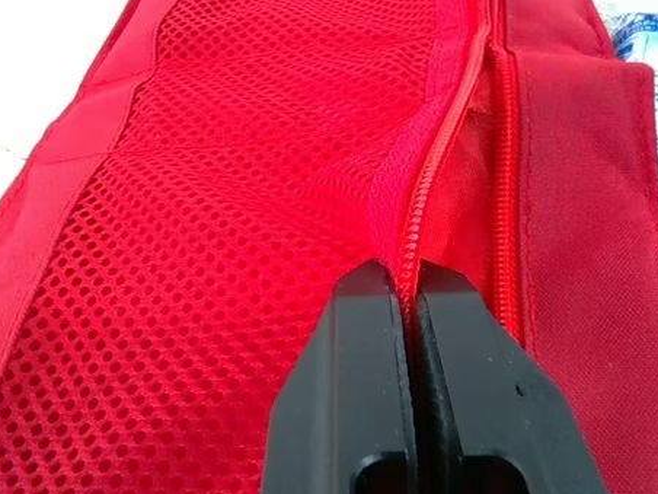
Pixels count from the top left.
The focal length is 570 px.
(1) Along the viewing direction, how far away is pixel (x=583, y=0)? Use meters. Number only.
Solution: 0.169
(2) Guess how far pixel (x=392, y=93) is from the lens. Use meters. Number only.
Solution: 0.138
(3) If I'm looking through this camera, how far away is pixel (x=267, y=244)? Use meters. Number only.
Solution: 0.118
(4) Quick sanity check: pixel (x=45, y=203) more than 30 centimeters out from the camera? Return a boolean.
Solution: false
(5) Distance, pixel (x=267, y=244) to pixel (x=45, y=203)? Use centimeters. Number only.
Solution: 6.3
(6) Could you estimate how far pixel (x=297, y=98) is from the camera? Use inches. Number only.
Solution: 5.7
